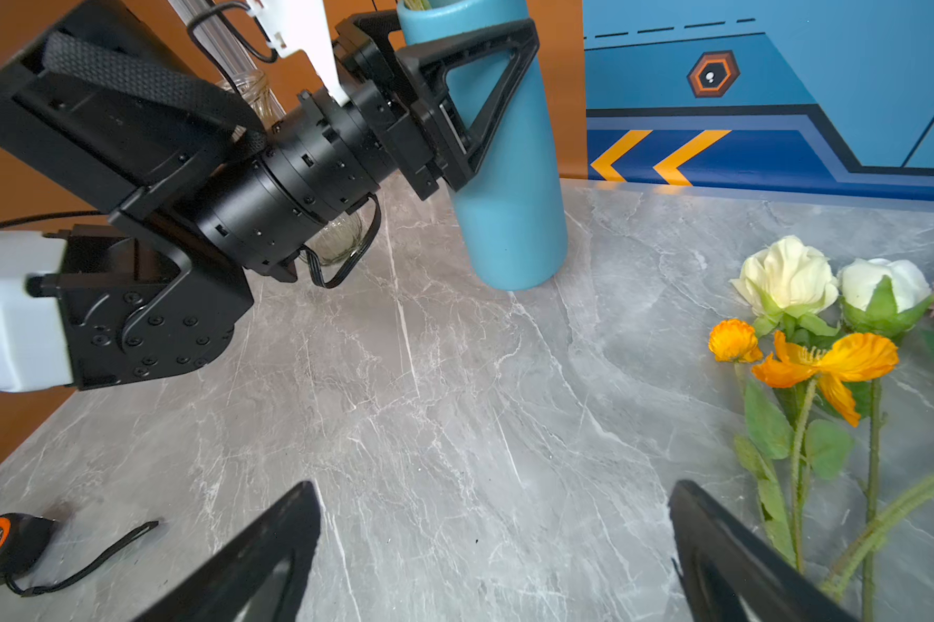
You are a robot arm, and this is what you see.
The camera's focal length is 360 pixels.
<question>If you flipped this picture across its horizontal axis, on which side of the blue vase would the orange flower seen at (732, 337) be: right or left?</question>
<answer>Right.</answer>
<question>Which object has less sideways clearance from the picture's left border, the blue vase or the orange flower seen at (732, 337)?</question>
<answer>The blue vase.</answer>
